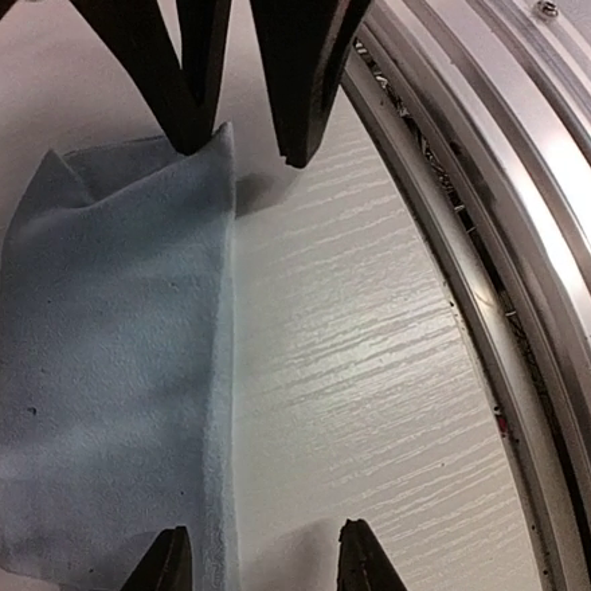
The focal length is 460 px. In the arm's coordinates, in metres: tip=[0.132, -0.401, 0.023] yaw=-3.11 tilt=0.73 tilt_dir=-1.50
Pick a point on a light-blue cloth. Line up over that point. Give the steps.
Light-blue cloth: at (109, 426)
Going straight down, the gripper lands at: (251, 537)
Offset right in the image ≈ -0.038 m
Offset up in the image ≈ 0.029 m
Image right, in the arm's axes = (cos(yaw), sin(yaw)) = (cos(-3.11), sin(-3.11)) = (-1.000, -0.032)
Image up, in the arm's axes = (-sin(yaw), cos(yaw)) = (0.032, -1.000)
Move = offset right × image right + offset up × image up = -0.038 × (-1.000, -0.032) + 0.029 × (0.032, -1.000) = (0.039, -0.028) m
New position = tip + move = (0.132, -0.401) + (0.039, -0.028) = (0.171, -0.429) m
Length of the move = √(0.039² + (-0.028)²) = 0.048 m
Lined up to begin with (within 0.02 m)? 0.048 ≥ 0.02, so no
